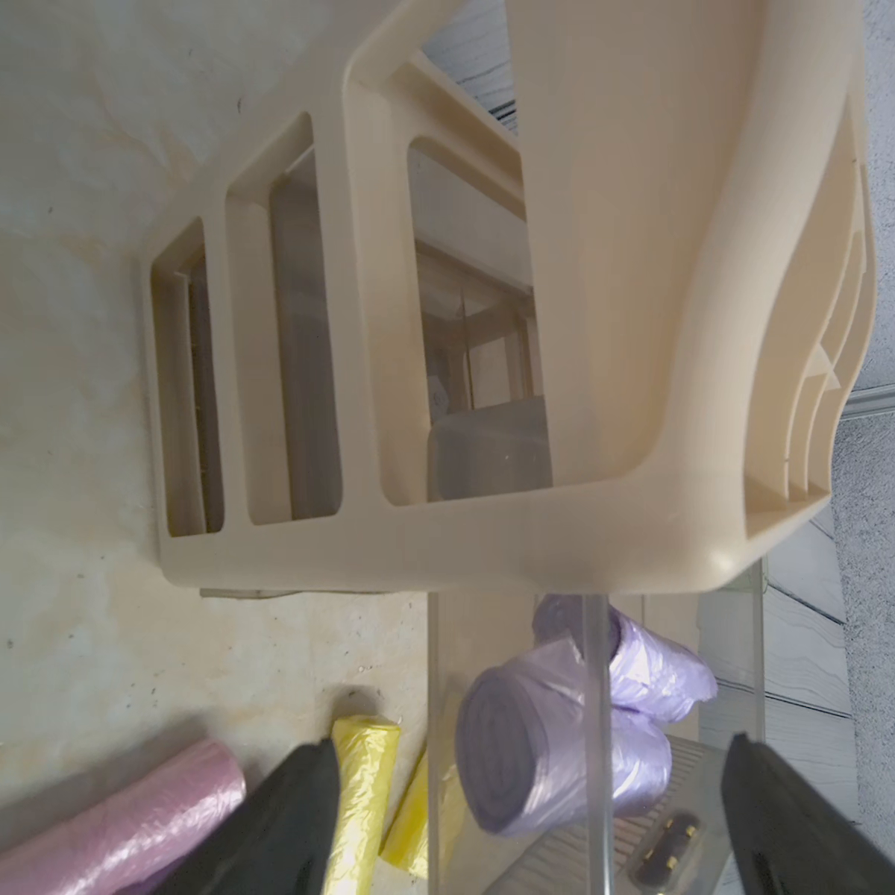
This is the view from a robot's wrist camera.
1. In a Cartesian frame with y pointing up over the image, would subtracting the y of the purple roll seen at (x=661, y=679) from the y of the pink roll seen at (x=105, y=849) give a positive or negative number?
Negative
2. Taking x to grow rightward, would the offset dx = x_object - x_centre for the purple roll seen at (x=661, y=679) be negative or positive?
Positive
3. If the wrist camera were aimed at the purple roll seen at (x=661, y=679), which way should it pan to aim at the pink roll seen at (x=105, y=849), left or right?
Left
